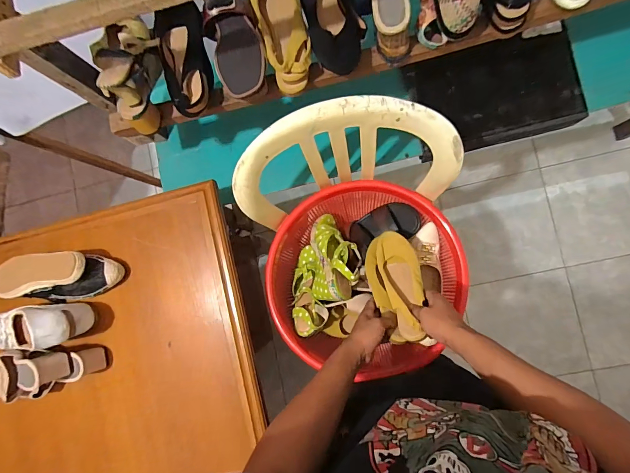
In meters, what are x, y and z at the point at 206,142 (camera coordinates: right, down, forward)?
(-0.273, -0.235, 0.864)

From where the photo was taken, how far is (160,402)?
0.69 meters

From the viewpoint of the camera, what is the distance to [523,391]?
1.355 feet

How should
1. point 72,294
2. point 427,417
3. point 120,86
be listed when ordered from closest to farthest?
point 427,417, point 120,86, point 72,294

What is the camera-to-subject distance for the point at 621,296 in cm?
120.0

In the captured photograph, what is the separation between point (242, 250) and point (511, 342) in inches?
43.30

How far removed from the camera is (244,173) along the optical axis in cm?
62.9

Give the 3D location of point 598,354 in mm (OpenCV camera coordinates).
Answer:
(1042, 436, 1192)

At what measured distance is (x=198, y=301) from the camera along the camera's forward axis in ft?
2.27

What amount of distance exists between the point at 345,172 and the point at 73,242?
0.61 meters

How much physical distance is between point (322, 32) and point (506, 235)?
42.80 inches

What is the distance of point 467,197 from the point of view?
4.390ft

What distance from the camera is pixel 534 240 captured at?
1.28 metres

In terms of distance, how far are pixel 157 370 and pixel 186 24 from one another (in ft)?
2.20

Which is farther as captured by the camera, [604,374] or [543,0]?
[604,374]

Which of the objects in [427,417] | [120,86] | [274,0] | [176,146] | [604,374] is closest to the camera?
[427,417]

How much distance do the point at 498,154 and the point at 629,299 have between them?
708mm

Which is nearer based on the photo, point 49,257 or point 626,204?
point 49,257

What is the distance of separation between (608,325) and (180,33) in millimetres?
1604

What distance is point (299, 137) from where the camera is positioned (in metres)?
0.62

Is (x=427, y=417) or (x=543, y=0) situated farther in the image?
(x=543, y=0)

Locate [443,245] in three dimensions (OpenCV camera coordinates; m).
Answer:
(0.309, 0.025, 0.800)

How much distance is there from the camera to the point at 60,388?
71.7cm
